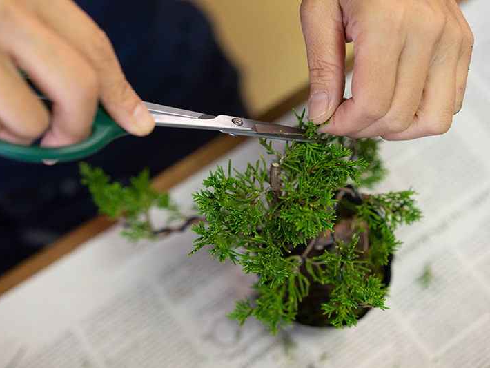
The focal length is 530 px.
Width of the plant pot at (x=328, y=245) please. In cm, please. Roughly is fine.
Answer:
Around 9 cm, I'd say.
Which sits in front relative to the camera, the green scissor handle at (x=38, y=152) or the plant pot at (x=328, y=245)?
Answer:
The green scissor handle is in front.
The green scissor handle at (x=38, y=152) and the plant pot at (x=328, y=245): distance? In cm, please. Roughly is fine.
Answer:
Roughly 18 cm in a straight line.
